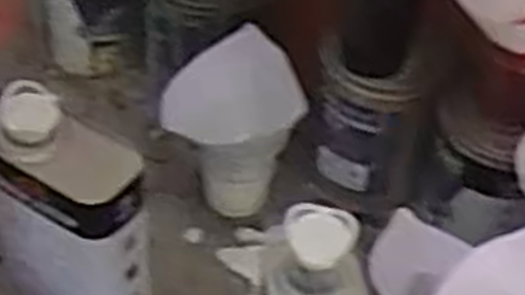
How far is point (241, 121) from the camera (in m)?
0.876
